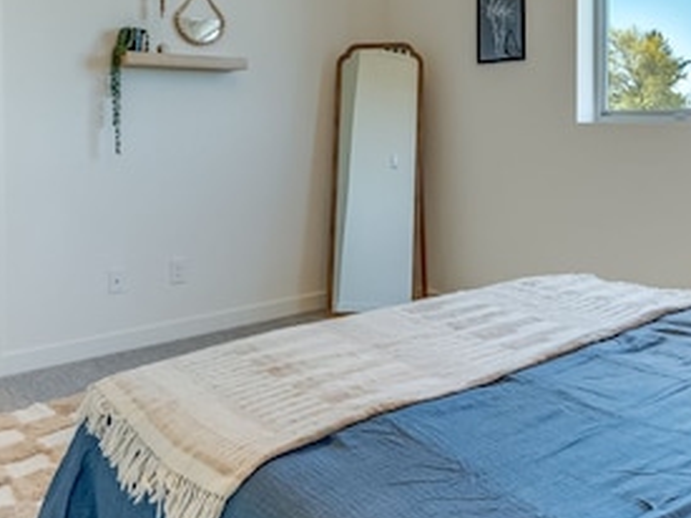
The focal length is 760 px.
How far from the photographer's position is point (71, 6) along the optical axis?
346 centimetres

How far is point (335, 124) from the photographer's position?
14.3 feet

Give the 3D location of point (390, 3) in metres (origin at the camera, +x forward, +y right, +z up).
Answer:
(4.43, 0.28, 1.54)

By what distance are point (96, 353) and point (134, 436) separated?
244 centimetres

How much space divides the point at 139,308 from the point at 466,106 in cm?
193

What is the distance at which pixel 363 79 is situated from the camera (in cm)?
411

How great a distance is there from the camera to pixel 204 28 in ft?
12.5

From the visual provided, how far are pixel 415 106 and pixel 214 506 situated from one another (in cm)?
326

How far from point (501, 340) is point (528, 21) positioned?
2334mm

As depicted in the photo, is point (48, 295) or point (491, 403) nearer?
point (491, 403)

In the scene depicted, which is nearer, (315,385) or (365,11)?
(315,385)

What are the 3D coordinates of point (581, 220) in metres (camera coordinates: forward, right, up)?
(3.49, 1.12, 0.18)

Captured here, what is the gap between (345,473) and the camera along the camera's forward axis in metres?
1.18

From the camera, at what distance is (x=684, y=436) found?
1265 mm

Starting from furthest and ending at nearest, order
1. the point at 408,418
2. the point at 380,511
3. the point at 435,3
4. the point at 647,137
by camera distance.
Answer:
the point at 435,3 > the point at 647,137 > the point at 408,418 > the point at 380,511

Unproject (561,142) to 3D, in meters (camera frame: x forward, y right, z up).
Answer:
(3.53, 1.04, 0.56)

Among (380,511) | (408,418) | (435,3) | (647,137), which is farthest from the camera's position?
(435,3)

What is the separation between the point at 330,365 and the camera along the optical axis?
1607 millimetres

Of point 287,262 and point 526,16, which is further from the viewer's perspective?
point 287,262

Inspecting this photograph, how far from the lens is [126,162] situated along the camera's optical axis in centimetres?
372

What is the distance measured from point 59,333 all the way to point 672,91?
2.93 meters

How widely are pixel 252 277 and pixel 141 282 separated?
0.59 meters

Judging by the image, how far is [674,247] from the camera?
10.3 ft
